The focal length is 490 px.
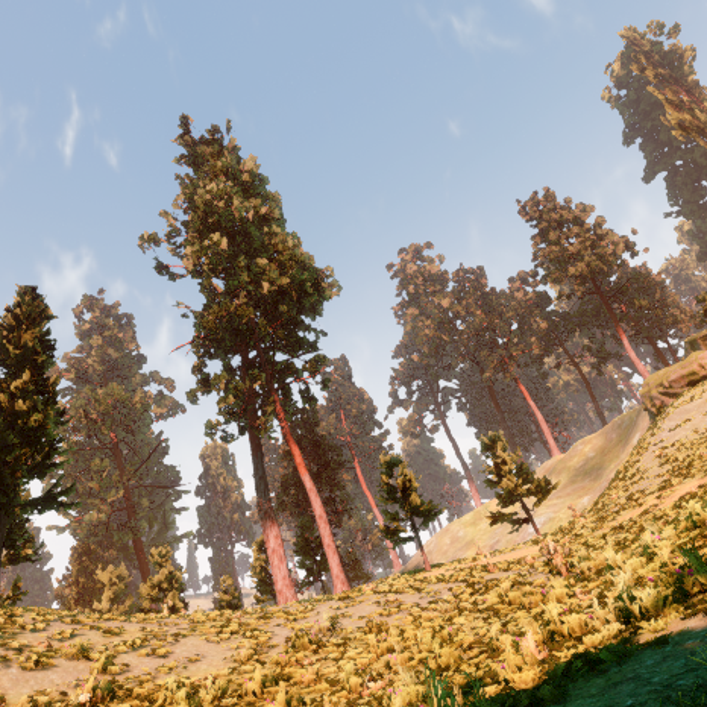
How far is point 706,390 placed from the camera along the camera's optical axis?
2904 cm

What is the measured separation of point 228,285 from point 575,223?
46794 mm

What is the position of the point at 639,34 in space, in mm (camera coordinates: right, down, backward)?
(45295, -51086, -88577)

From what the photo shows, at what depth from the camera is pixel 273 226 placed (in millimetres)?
38562

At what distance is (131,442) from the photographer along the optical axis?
6732 centimetres

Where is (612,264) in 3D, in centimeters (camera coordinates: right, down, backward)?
(2942, -999, -6088)

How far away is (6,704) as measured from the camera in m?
8.29

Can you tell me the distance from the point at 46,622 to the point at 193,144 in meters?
43.6

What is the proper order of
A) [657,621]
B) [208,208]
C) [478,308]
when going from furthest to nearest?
[478,308], [208,208], [657,621]

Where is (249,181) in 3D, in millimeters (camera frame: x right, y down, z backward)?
(-8785, -14084, -40548)

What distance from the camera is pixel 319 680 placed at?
9093 millimetres

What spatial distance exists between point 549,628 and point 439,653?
307 cm

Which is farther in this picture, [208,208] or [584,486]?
[584,486]

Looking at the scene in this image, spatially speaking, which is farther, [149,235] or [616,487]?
[149,235]

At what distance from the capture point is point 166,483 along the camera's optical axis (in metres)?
71.2

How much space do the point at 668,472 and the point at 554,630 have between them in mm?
19116

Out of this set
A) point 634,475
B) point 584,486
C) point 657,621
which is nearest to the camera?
point 657,621

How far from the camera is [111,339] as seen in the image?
6974cm

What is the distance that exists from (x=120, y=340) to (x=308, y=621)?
67.8 metres

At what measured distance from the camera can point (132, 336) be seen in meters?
74.8

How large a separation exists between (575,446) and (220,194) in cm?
4553

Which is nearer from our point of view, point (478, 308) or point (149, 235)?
point (149, 235)

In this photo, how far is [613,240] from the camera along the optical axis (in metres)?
60.0
